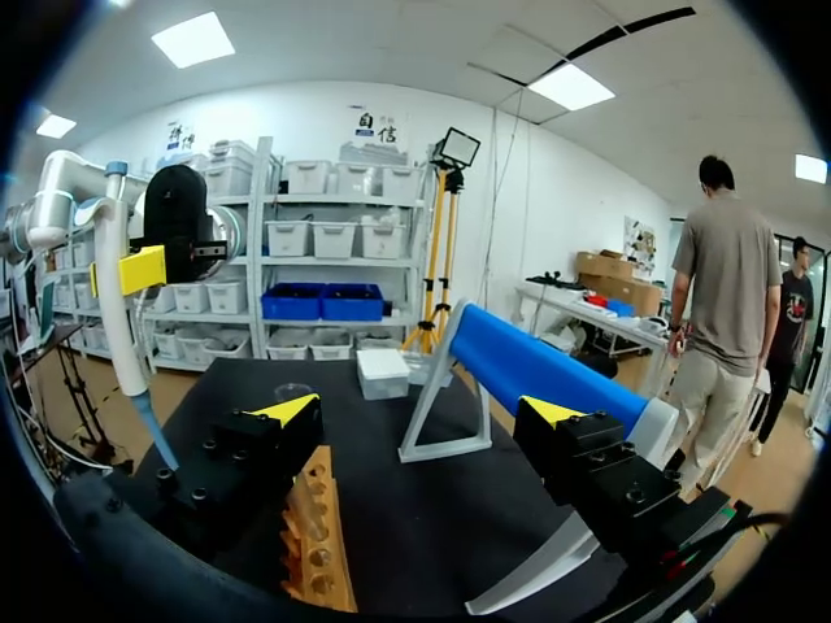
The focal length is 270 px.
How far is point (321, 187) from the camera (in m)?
1.609
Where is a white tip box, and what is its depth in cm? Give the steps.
Position in the image: (382, 369)
Endpoints: (358, 375), (409, 372)
Apparent span = √((409 - 358)² + (375 - 372)²) = 51 px
Actual span ≈ 11.0 cm
Distance = focal length × actual span / apparent span = 270 × 11.0 / 51 = 58.2 cm
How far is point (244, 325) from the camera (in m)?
1.879
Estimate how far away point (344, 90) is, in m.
1.864
